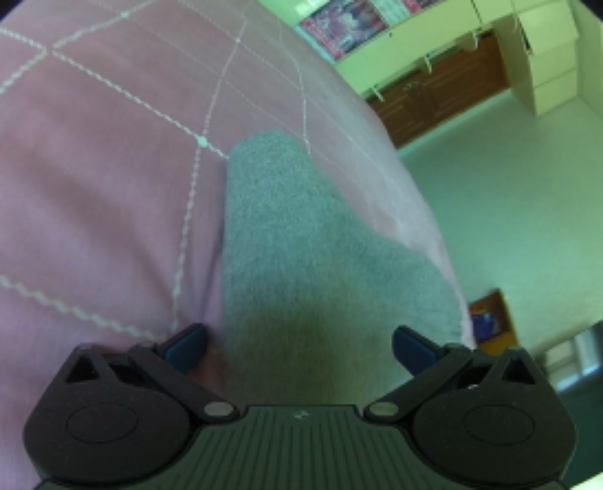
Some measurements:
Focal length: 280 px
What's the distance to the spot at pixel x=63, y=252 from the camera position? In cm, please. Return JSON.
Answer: {"result_cm": 8.0}
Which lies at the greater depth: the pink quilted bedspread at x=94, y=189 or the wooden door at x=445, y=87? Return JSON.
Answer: {"result": "wooden door"}
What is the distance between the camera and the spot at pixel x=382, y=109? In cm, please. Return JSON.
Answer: {"result_cm": 220.2}
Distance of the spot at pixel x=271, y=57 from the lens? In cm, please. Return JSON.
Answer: {"result_cm": 40.0}
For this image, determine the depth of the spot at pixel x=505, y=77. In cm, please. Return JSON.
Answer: {"result_cm": 176.0}
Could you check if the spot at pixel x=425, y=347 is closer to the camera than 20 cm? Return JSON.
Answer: {"result": true}
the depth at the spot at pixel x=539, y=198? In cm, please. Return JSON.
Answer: {"result_cm": 169.9}
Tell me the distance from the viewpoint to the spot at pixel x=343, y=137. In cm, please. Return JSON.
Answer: {"result_cm": 47.7}
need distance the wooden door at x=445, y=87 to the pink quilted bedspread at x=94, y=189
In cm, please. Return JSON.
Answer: {"result_cm": 281.9}
